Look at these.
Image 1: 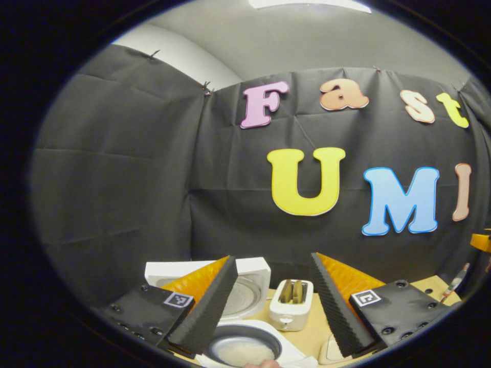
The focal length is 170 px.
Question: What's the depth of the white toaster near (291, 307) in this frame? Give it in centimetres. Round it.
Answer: Roughly 36 cm.

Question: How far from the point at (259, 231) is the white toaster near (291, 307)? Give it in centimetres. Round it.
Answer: 43 cm

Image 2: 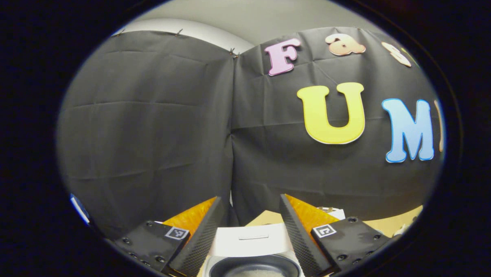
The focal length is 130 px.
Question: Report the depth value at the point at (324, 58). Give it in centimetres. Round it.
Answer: Around 50 cm.

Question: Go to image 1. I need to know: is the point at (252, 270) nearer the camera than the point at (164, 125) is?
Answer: yes

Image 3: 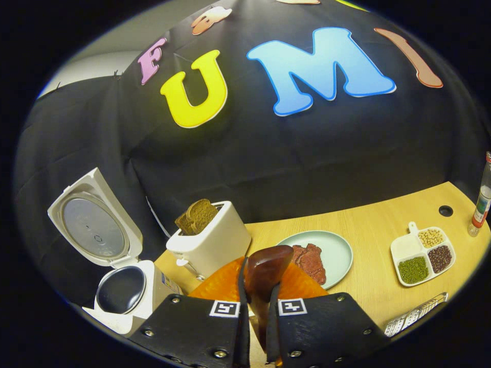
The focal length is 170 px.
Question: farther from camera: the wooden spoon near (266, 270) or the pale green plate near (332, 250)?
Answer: The pale green plate.

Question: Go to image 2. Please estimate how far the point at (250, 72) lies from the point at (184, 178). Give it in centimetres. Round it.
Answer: Roughly 95 cm in a straight line.

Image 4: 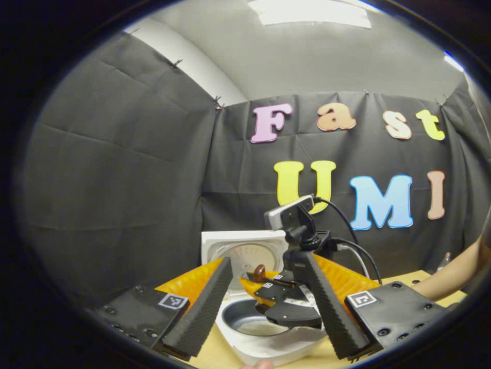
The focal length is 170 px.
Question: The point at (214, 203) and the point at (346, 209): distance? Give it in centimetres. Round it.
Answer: Straight line: 80 cm.

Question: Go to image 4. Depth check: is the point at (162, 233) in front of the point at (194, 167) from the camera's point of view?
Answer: yes

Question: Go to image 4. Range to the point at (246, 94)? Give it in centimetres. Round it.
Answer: The depth is 250 cm.

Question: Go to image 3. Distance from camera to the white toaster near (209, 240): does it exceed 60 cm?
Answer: no

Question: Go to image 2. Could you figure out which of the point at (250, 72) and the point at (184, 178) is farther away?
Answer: The point at (250, 72), by depth.

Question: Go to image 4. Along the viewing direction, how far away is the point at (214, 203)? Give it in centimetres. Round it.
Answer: Roughly 106 cm from the viewpoint.

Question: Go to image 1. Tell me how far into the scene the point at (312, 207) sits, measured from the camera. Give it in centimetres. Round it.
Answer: 63 cm, roughly.

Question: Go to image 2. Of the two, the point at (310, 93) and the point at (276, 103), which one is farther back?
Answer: I'd go with the point at (276, 103).

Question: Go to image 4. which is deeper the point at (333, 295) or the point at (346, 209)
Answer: The farther one is the point at (346, 209).

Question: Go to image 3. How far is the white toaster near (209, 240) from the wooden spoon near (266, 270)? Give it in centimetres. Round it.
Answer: 27 cm or so.

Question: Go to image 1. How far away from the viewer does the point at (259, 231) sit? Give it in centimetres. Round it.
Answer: It's roughly 74 cm from the lens.

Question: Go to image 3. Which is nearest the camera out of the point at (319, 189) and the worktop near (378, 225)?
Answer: The closer one is the worktop near (378, 225).

